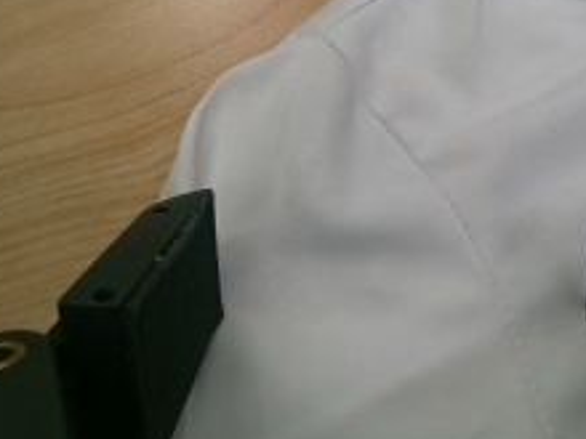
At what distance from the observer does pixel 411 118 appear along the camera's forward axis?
123 millimetres

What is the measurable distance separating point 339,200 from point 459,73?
0.043m

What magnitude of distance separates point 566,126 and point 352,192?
0.160ft

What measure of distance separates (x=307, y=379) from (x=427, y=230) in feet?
0.117

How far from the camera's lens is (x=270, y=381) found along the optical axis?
10.0 cm

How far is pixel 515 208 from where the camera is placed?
4.34 inches

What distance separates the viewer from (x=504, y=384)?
95 millimetres

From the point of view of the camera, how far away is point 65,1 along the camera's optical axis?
0.150 metres

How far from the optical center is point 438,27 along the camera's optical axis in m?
0.135

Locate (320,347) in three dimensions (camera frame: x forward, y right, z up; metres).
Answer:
(0.102, 0.005, -0.022)

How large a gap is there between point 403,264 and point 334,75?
4.9 cm

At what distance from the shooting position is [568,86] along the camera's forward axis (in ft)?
0.403

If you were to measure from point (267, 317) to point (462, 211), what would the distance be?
0.043m

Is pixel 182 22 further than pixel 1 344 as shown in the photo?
Yes

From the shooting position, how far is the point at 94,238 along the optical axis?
0.117m

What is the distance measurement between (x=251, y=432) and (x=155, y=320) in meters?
0.036

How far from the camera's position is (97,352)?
0.217ft

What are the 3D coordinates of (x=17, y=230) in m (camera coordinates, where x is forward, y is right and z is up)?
(0.119, -0.053, -0.002)

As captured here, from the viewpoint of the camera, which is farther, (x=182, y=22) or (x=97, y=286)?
(x=182, y=22)

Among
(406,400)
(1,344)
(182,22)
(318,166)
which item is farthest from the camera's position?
(182,22)

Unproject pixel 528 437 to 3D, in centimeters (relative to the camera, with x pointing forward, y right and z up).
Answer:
(9.1, 3.8, -3.5)

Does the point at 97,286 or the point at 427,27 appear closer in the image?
the point at 97,286

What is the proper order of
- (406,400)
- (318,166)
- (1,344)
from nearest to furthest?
(1,344) → (406,400) → (318,166)
